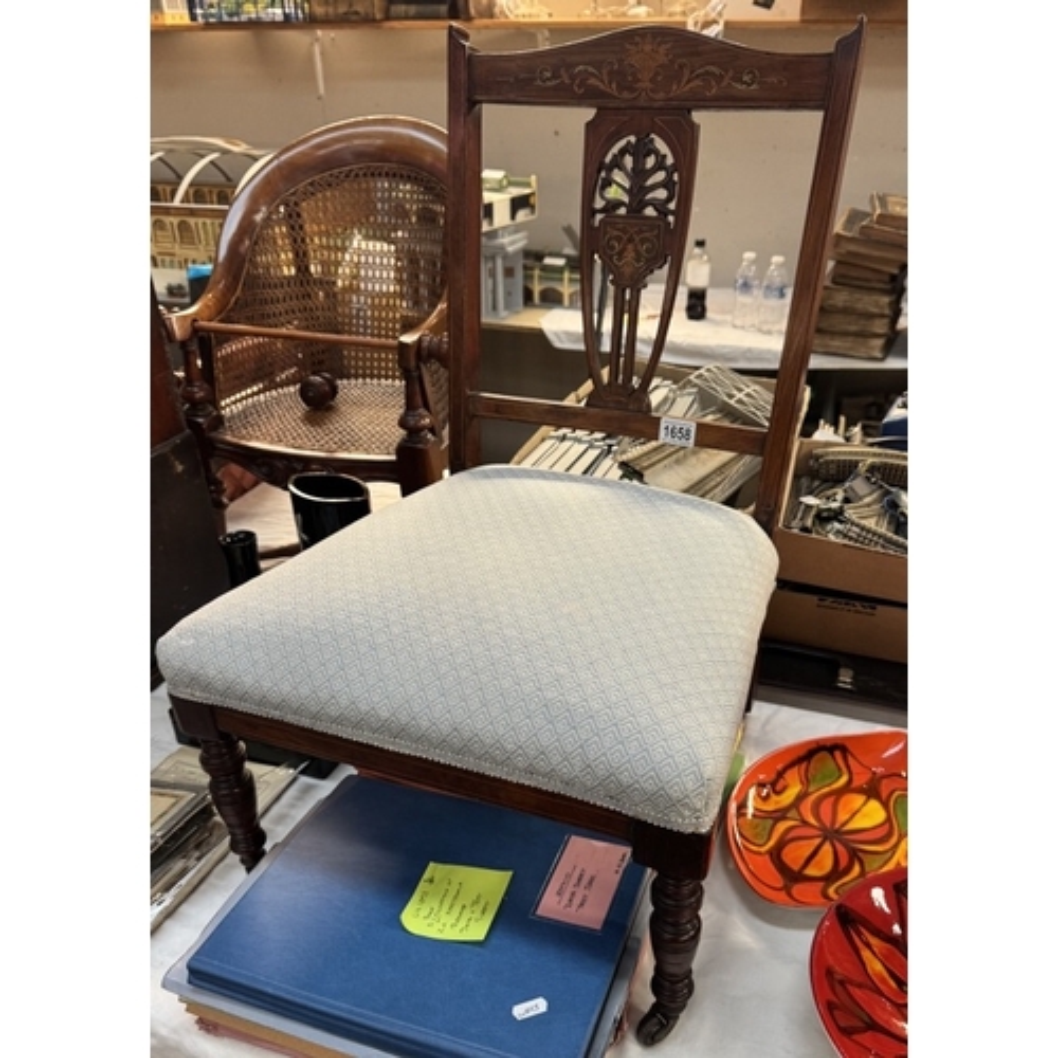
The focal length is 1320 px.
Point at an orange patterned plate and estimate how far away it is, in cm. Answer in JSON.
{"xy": [822, 817], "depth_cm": 125.8}
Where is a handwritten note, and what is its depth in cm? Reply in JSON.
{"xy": [455, 902], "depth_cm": 110.2}
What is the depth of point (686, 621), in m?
1.02
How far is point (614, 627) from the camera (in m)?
1.01
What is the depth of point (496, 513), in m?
1.15
